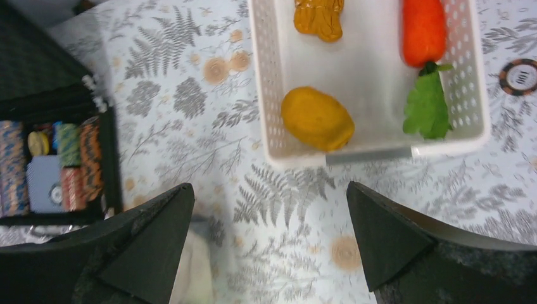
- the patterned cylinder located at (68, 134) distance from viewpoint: 44.1 centimeters
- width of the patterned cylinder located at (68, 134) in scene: 3.4 centimeters
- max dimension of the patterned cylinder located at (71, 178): 6.9 centimeters
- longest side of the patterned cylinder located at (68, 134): 7.0 centimeters
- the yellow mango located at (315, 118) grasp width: 6.0 centimeters
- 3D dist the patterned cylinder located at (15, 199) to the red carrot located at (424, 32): 68.2 centimeters
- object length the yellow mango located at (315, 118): 8.8 centimeters
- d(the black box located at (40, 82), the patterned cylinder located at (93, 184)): 18.6 centimeters
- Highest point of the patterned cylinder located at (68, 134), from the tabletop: 4.8 centimeters
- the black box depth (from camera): 43.5 centimeters
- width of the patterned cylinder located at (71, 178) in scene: 3.2 centimeters
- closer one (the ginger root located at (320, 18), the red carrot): the red carrot
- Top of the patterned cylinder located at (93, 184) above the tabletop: 4.3 centimeters
